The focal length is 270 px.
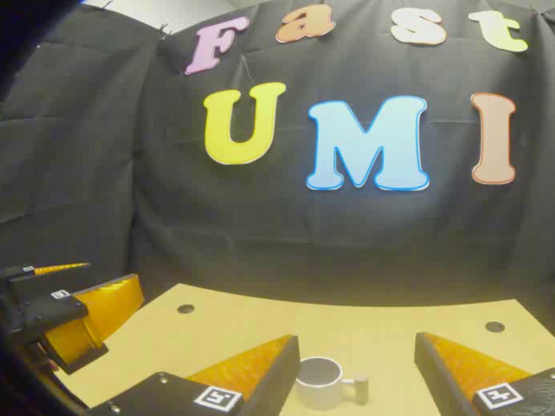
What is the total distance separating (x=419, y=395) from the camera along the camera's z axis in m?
0.29

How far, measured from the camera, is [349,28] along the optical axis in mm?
678

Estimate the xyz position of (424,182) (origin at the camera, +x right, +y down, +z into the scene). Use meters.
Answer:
(0.400, -0.086, 0.628)

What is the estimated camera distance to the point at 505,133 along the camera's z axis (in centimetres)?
52.1

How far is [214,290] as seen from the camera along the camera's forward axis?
0.85m

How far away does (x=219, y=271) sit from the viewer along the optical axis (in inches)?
35.55

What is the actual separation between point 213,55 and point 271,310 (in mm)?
1106

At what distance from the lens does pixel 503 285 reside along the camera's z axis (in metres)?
0.58

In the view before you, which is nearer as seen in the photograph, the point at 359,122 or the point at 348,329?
the point at 348,329

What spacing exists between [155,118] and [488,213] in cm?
130.0

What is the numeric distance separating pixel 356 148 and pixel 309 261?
40.8 centimetres

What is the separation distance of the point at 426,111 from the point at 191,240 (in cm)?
92.9

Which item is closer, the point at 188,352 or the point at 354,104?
the point at 188,352

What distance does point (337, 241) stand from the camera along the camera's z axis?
0.74 m

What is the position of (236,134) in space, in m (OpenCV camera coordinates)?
(-0.151, -0.275, 0.842)

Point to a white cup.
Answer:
[320, 382]

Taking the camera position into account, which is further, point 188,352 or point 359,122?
point 359,122

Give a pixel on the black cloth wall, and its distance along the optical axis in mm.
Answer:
(359, 243), 714 mm

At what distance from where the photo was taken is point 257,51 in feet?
2.65
